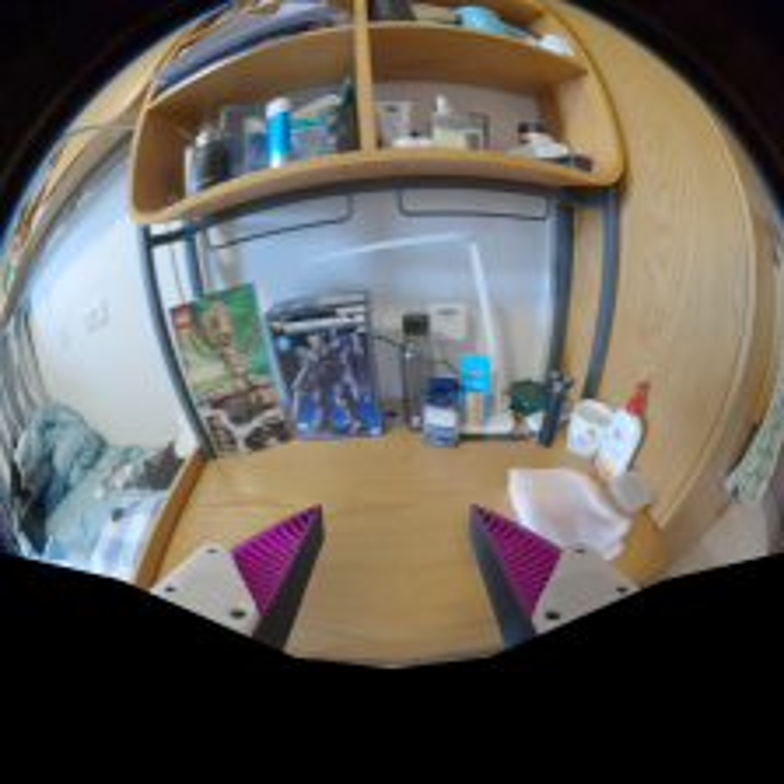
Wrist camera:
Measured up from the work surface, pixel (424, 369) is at 153 mm.
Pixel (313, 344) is 236 mm above the work surface.
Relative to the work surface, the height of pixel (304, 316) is 292 mm.
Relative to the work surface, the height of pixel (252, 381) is 168 mm.
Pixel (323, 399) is 112 mm above the work surface.
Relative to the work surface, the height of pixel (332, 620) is 0 mm.
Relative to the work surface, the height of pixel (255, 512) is 0 mm.
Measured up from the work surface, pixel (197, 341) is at 282 mm.
